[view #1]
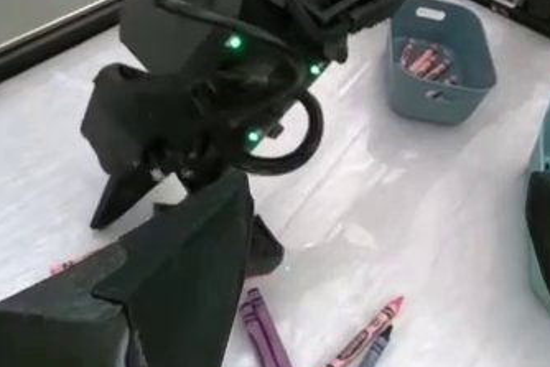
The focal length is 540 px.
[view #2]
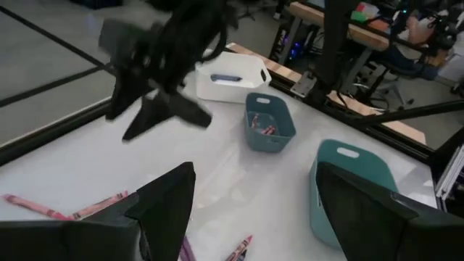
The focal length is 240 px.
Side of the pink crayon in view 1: right.
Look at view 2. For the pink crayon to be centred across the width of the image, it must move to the right.
